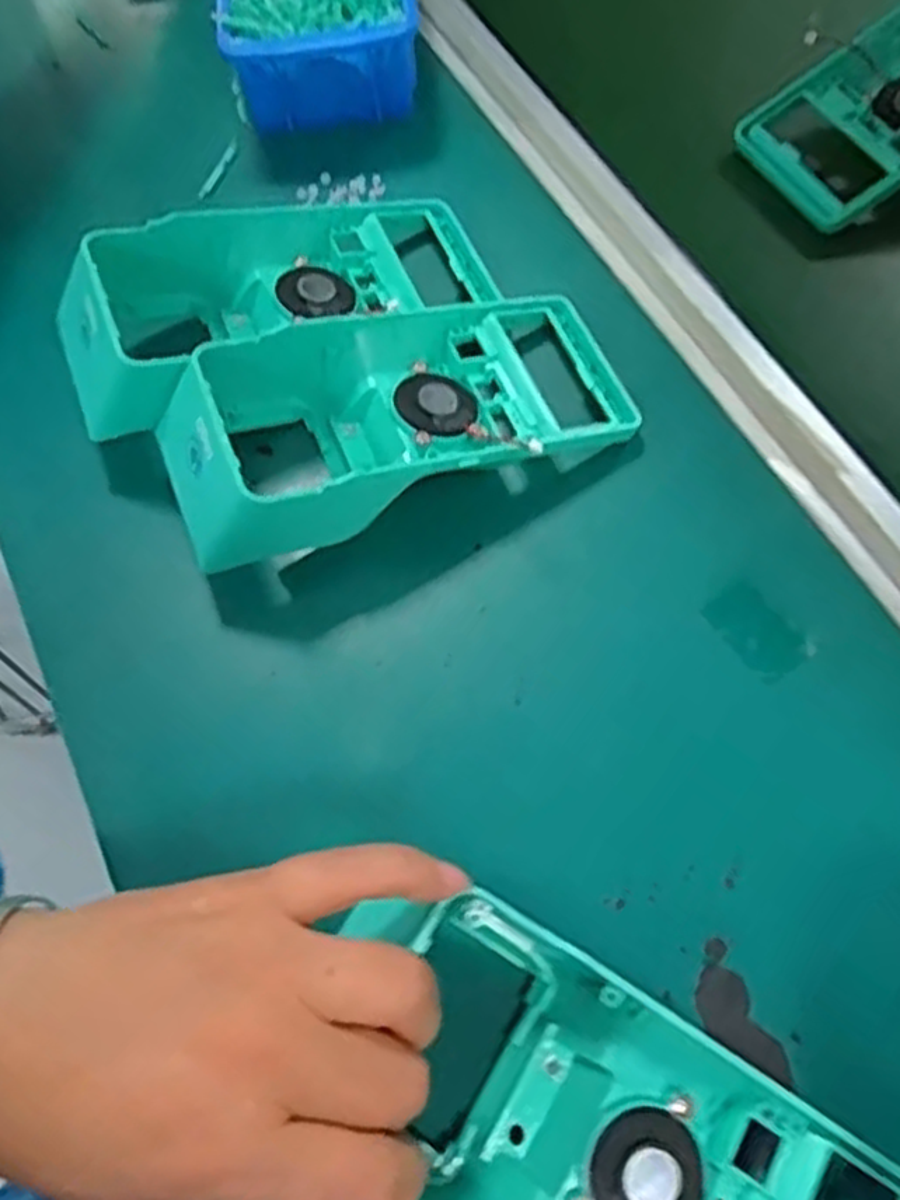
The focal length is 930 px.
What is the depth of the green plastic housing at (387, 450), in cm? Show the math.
Edges: (168, 474), (612, 367)
True size ≈ 18.6 cm
Size in the image = √((612 - 168)² + (474 - 367)²) = 457 px
Depth = focal length · true size / size in the image = 930 · 18.6 / 457 = 37.9 cm
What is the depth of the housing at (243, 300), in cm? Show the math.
Edges: (63, 353), (450, 208)
True size ≈ 18.2 cm
Size in the image = √((450 - 63)² + (353 - 208)²) = 413 px
Depth = focal length · true size / size in the image = 930 · 18.2 / 413 = 41.0 cm
